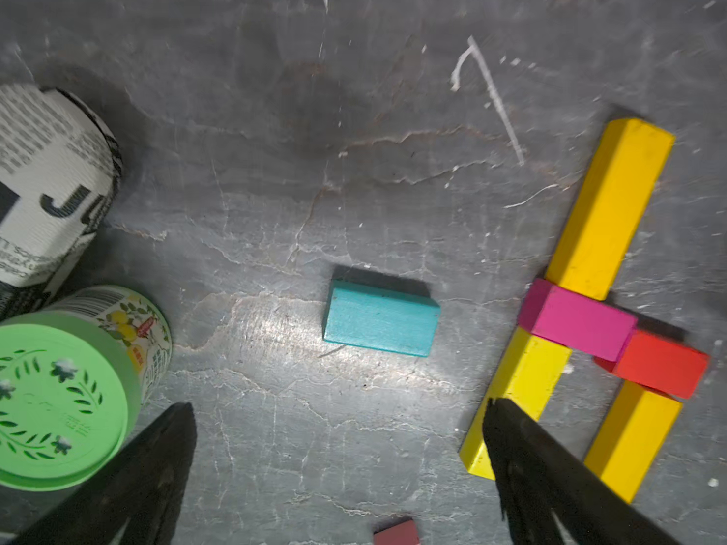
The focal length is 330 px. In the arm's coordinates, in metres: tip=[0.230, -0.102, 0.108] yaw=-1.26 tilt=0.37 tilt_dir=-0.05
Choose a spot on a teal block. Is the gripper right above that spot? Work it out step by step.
Teal block: pixel (376, 318)
Spot straight below the gripper: (317, 310)
Gap right in the image: about 0.029 m
Gap up in the image: about 0.000 m
Image right, in the arm's axes = (cos(yaw), sin(yaw)) = (cos(-1.26), sin(-1.26)) = (0.306, -0.952)
Image up, in the arm's axes = (-sin(yaw), cos(yaw)) = (0.952, 0.306)
Move = gap right * image right + gap up * image up = 0.029 * (0.306, -0.952) + 0.000 * (0.952, 0.306) = (0.009, -0.028) m
Target = tip + move = (0.230, -0.102) + (0.009, -0.028) = (0.239, -0.130) m
Distance to move = sqrt(0.009^2 + (-0.028)^2) = 0.029 m
Lined up (within 0.02 m)? 0.029 >= 0.02, so no
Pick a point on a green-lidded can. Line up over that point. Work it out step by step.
Green-lidded can: pixel (44, 388)
Spot straight below the gripper: (317, 310)
Gap right in the image: about -0.111 m
Gap up in the image: about -0.008 m
Image right, in the arm's axes = (cos(yaw), sin(yaw)) = (cos(-1.26), sin(-1.26)) = (0.306, -0.952)
Image up, in the arm's axes = (-sin(yaw), cos(yaw)) = (0.952, 0.306)
Move = gap right * image right + gap up * image up = -0.111 * (0.306, -0.952) + (-0.008) * (0.952, 0.306) = (-0.042, 0.103) m
Target = tip + move = (0.230, -0.102) + (-0.042, 0.103) = (0.188, 0.001) m
Distance to move = sqrt((-0.042)^2 + 0.103^2) = 0.111 m
Lined up to begin with (within 0.02 m)? 0.111 >= 0.02, so no
